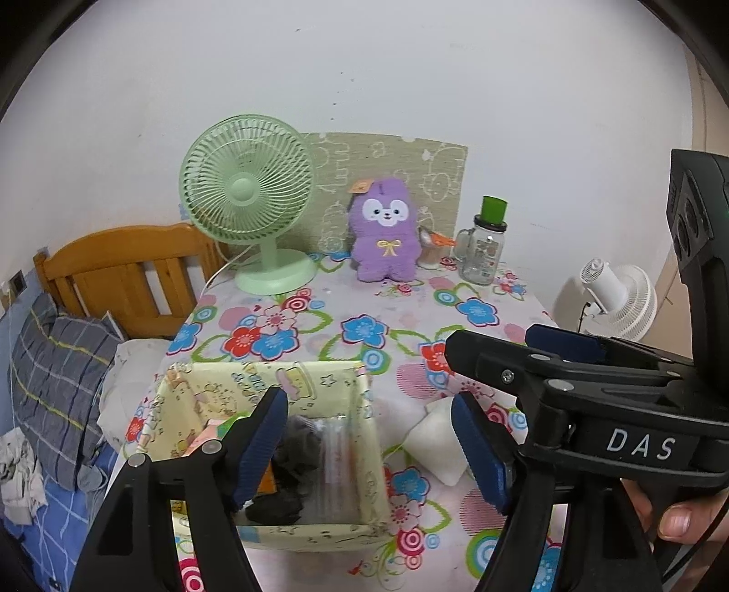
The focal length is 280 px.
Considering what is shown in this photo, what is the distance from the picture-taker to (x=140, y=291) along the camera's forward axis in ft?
2.09

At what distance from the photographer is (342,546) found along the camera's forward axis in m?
0.15

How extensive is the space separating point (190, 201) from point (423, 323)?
1.416ft

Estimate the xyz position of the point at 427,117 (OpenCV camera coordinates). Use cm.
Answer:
(12.9, -43.0, 48.0)

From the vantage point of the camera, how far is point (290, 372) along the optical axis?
245mm

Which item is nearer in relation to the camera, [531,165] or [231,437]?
[231,437]

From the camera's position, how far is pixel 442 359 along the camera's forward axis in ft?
1.29

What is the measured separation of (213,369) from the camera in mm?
231

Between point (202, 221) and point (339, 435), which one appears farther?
point (202, 221)

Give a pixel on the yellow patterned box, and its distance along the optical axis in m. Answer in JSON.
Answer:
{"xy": [319, 383], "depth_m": 0.254}

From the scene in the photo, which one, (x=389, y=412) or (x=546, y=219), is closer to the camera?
(x=389, y=412)

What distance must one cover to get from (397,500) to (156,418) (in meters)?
0.24

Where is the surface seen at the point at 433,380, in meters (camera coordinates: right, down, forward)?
(0.087, 0.082, 0.362)

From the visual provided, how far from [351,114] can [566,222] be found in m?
0.65

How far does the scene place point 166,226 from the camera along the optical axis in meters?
0.56

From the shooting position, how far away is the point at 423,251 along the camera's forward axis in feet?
1.95

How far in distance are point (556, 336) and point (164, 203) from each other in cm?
79.1

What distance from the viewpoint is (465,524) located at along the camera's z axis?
0.681ft
